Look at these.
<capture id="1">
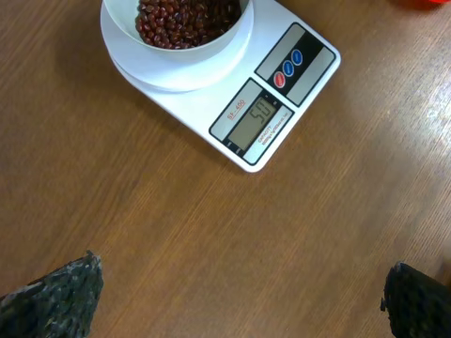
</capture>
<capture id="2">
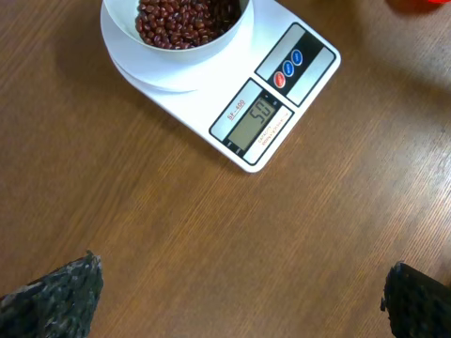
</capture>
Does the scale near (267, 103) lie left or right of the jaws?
right
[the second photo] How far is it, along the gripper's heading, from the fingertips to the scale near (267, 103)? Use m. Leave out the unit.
0.223
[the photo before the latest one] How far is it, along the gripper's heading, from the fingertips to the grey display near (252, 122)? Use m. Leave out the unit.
0.213
